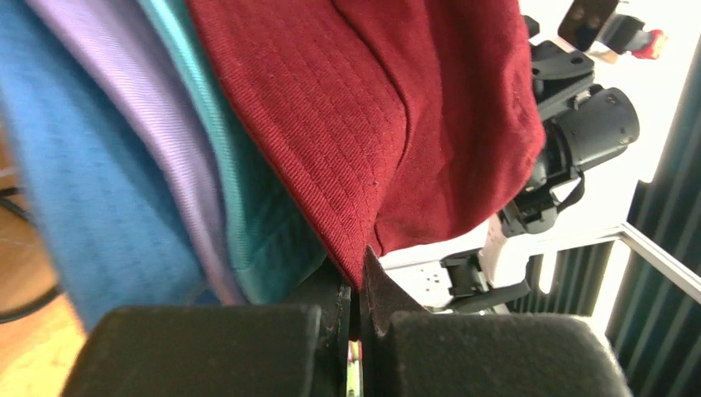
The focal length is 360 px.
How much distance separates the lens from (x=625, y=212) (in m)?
0.923

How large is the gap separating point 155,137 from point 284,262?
0.050 metres

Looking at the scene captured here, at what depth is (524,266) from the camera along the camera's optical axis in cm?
51.8

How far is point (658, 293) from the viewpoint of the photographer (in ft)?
7.310

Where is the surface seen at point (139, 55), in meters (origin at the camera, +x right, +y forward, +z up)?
(-0.056, 0.091, 0.038)

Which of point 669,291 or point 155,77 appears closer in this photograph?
point 155,77

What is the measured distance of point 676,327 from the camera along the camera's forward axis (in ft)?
7.048

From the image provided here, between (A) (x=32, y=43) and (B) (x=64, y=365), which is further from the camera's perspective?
(B) (x=64, y=365)

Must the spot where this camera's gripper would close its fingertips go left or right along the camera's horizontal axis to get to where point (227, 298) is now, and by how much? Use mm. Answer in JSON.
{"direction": "left", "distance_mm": 38}

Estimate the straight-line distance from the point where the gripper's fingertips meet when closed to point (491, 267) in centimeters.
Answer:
43.9

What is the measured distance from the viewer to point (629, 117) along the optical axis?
0.997ft

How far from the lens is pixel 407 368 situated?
0.104 ft

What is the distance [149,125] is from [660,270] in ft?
3.552

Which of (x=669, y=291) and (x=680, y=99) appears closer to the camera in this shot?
(x=680, y=99)

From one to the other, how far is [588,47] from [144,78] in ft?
1.008

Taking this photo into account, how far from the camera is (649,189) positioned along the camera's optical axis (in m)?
2.157

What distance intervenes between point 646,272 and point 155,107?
2.979m

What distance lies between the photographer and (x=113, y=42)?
8.8cm

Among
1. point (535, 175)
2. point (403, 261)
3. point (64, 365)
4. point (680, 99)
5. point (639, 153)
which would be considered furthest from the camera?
point (680, 99)

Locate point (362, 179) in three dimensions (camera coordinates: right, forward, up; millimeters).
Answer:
(2, 108, 7)

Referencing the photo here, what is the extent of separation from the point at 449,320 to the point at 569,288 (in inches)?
145.00

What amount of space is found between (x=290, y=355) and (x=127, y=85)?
87mm

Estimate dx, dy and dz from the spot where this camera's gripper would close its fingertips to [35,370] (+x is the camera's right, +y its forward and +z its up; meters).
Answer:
(-0.196, 0.067, -0.085)

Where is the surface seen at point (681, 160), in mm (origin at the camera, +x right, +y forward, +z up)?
(1781, 1932, 230)

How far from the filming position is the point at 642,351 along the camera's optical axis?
2.416 meters

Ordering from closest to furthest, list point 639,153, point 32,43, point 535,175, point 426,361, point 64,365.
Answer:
point 426,361 < point 32,43 < point 64,365 < point 535,175 < point 639,153

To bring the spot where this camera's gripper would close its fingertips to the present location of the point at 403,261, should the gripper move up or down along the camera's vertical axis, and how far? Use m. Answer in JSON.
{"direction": "down", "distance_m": 0.087}
